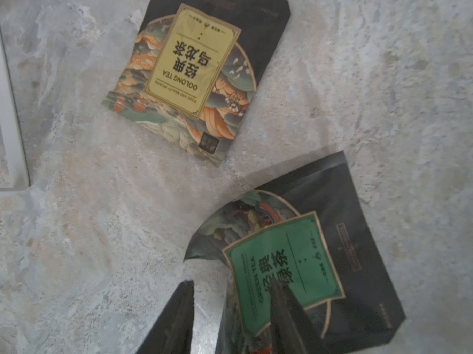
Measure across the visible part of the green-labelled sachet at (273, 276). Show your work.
Physical size ≈ 4.5 cm
Edge pixels: (238, 289), (329, 256)
Size in pixels = √((329 − 238)² + (289 − 256)²) = 97 px
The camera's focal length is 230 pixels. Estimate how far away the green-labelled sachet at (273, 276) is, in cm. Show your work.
Distance = focal length × physical size / size in pixels = 230 × 4.5 / 97 = 10.7 cm
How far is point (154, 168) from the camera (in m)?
0.131
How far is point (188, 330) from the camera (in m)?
0.083
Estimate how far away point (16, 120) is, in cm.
15.3
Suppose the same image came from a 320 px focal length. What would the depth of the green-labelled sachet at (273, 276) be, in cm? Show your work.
Distance = focal length × physical size / size in pixels = 320 × 4.5 / 97 = 14.8 cm
